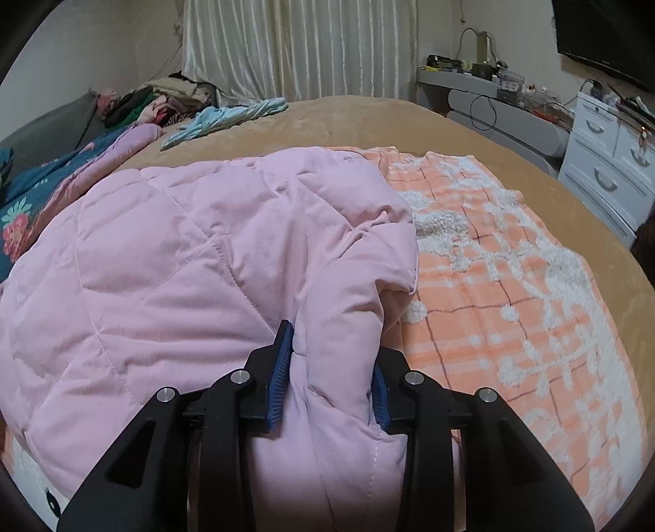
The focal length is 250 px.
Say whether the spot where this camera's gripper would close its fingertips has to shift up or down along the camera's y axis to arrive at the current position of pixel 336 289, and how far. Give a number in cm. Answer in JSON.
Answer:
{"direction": "up", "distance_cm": 2.8}

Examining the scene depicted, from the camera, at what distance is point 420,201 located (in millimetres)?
267

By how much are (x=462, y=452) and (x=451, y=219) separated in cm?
22.6

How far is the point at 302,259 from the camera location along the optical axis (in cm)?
12.5

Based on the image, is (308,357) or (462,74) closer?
(308,357)

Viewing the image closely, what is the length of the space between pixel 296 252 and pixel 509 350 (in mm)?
157

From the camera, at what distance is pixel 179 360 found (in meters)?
0.095

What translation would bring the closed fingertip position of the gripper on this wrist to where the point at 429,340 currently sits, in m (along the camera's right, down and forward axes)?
(0.067, 0.010, 0.020)

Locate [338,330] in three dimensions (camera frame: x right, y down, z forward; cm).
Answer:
(0.4, 2.2, 8.7)

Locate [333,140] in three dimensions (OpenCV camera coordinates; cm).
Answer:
(1.6, -27.0, 48.1)

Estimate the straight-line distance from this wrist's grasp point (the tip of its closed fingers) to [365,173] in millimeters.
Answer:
102

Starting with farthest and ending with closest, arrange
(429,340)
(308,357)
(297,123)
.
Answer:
(297,123), (429,340), (308,357)

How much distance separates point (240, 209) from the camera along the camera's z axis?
0.440 feet

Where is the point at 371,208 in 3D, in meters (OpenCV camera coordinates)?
(0.024, -0.031, 0.129)

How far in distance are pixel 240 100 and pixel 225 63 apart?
0.452m

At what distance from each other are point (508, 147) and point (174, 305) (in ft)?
5.302

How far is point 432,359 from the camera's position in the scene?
13.9cm

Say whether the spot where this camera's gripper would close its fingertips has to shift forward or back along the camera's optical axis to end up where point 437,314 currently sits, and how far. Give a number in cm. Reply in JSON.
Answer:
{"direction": "forward", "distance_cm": 3.4}

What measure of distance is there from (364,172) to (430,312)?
10.5 cm

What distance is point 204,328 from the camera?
10.5 cm

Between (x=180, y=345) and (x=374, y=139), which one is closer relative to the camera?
(x=180, y=345)

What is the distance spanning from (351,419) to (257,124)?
87.0cm

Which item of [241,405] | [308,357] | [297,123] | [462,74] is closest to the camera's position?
[241,405]

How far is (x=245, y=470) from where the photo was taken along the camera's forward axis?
0.044 metres

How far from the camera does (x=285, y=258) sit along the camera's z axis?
12.3 cm

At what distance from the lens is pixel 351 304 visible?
0.299ft

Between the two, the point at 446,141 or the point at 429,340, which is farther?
the point at 446,141
